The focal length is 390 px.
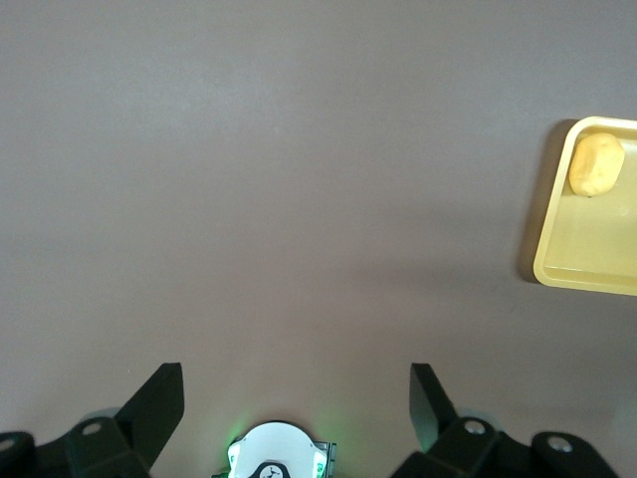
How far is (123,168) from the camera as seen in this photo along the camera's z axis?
0.623m

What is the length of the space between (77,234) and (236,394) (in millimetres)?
397

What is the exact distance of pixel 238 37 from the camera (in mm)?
570

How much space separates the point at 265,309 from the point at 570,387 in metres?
0.557

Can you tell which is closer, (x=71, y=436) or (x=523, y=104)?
(x=71, y=436)

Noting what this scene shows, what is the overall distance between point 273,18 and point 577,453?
24.39 inches

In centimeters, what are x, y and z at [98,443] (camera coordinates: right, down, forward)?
(-5.8, 5.2, 9.8)

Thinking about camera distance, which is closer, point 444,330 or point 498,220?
point 498,220

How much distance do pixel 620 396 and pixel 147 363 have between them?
848 mm

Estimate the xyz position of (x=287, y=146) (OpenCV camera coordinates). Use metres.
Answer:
(-0.054, -0.151, 0.604)

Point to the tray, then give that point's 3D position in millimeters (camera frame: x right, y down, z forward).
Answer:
[587, 253], at (431, 16, 620)

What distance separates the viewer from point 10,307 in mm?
690

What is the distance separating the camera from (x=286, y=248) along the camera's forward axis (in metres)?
0.642

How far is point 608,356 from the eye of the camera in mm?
660

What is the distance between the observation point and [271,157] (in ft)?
1.998

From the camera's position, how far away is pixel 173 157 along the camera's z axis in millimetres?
615

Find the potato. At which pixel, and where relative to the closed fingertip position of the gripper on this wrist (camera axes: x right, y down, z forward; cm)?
(596, 163), offset (41.1, -17.8, 39.3)

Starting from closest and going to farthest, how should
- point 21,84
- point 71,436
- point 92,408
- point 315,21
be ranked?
point 71,436, point 315,21, point 21,84, point 92,408

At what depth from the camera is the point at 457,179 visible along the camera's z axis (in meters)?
0.604
